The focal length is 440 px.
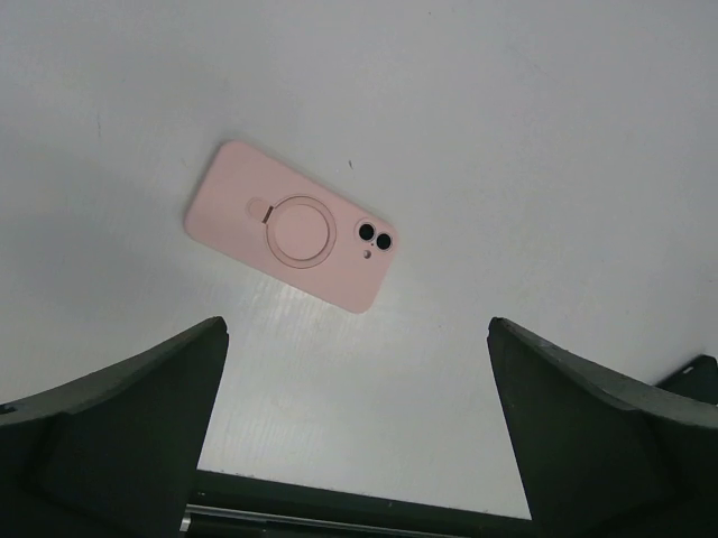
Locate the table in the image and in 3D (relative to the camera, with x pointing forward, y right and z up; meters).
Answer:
[356, 326], at (0.380, -0.005, -0.043)

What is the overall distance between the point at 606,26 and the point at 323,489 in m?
0.546

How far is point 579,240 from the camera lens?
1.551 ft

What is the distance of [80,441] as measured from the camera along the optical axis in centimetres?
7.3

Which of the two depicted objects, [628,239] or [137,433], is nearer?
[137,433]

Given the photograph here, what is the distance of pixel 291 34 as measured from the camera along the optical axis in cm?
33.8

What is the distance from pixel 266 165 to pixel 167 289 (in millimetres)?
118

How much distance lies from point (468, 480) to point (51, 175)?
0.443 metres

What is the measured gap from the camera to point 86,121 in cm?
29.2

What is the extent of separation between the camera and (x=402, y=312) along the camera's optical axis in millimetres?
396

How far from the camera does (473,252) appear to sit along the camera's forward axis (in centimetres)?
42.0

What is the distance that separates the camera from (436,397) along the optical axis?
41.9 centimetres

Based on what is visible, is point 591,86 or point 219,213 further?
point 591,86

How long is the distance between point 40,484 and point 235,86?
31.7cm

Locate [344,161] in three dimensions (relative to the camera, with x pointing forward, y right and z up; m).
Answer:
(0.364, -0.014, 0.094)

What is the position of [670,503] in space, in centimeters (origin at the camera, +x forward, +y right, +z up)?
(6.4, 4.5, -3.4)

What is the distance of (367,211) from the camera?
37.1cm

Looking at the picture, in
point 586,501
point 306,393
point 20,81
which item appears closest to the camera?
point 586,501
